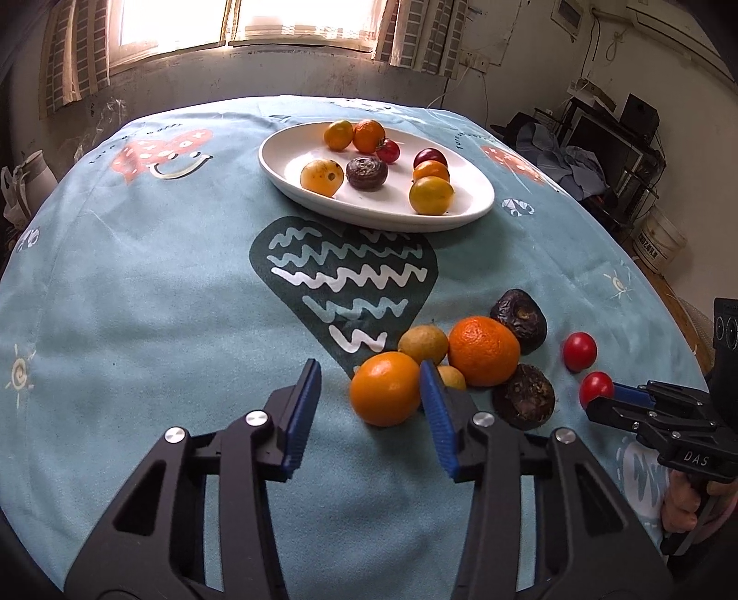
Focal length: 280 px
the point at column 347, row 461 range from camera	5 inches
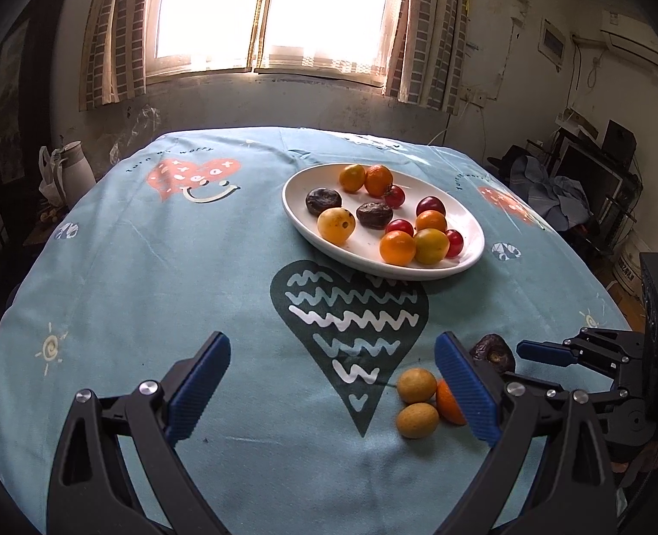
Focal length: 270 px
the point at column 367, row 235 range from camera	12 inches
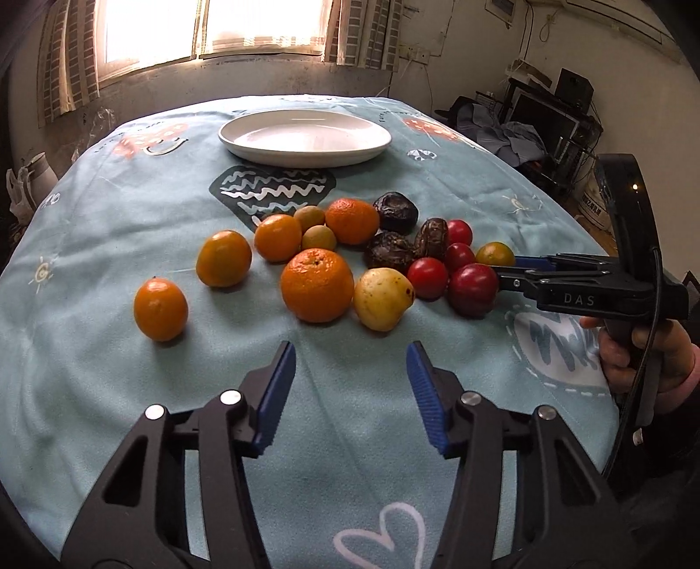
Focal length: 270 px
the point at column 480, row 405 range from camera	3 inches
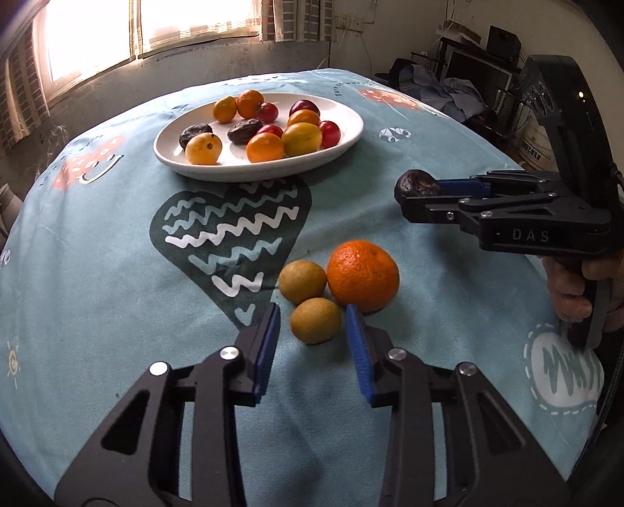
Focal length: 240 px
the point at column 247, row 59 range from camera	32 inches
